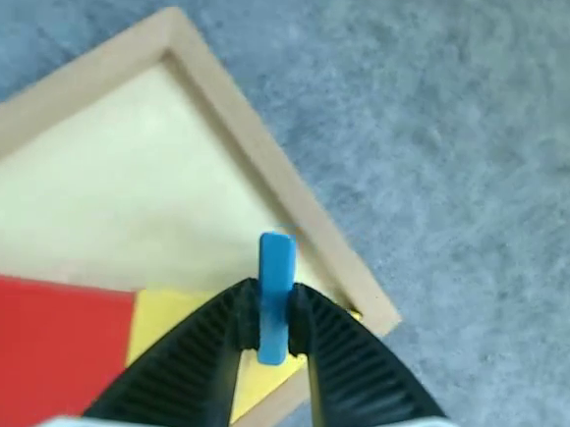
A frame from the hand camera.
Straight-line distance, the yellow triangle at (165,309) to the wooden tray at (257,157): 53 millimeters.
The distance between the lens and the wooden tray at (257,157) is 139 millimeters.
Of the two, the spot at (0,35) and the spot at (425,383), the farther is the spot at (425,383).
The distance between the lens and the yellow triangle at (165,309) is 130 millimeters.
